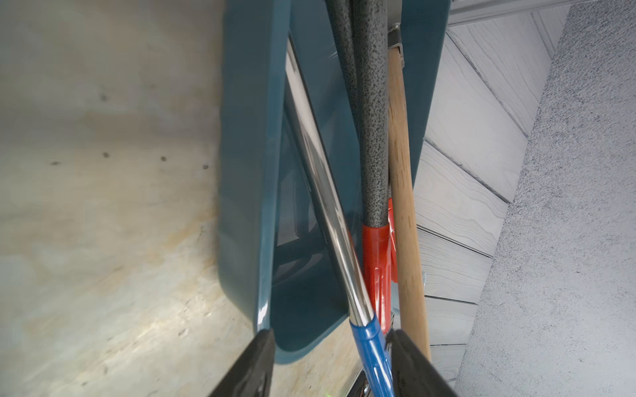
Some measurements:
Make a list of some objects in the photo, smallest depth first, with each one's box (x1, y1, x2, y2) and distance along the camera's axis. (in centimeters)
gray speckled handle tool: [352, 0, 388, 228]; 14.2 cm
wooden stick: [388, 48, 431, 361]; 15.6 cm

